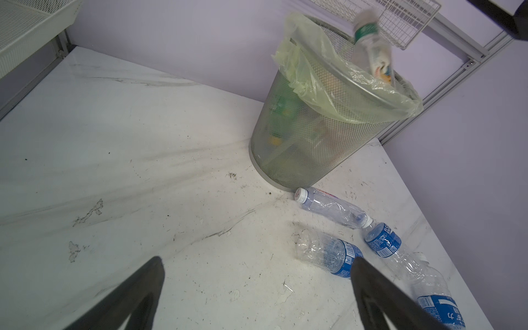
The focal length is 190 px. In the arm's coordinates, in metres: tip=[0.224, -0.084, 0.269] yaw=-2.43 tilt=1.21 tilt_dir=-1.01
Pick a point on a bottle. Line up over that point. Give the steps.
Bottle: at (321, 250)
Spot straight below the gripper: (191, 314)
Error right in the image ~ 0.233 m
Error up in the image ~ 0.099 m
Image right, in the arm's axes = (cos(yaw), sin(yaw)) = (cos(-2.43), sin(-2.43)) = (-0.757, -0.653)
Image up, in the arm's axes = (-sin(yaw), cos(yaw)) = (0.653, -0.757)
Move = error right * image right + error up * image up = 0.233 * (-0.757, -0.653) + 0.099 * (0.653, -0.757) = (-0.112, -0.227) m
New position = tip + move = (0.224, -0.084) + (-0.112, -0.227) = (0.112, -0.311) m
Distance to move = sqrt((-0.112)**2 + (-0.227)**2) = 0.253 m
Lined up before moving (within 0.02 m)? 0.253 >= 0.02, so no
